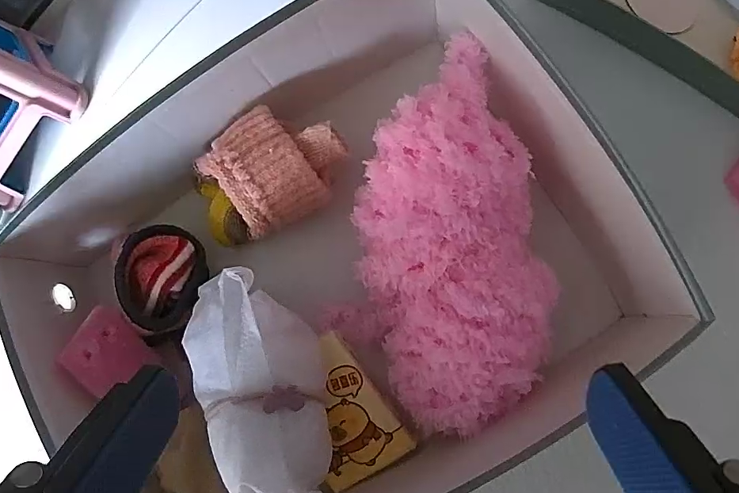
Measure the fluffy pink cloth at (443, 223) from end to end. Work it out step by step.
True size ≈ 14.6 cm
Edges: (415, 95), (487, 422)
Apparent size = √((487 − 415)² + (422 − 95)²) = 335 px
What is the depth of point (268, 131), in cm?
22.3
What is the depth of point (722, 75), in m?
0.22
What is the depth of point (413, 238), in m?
0.20
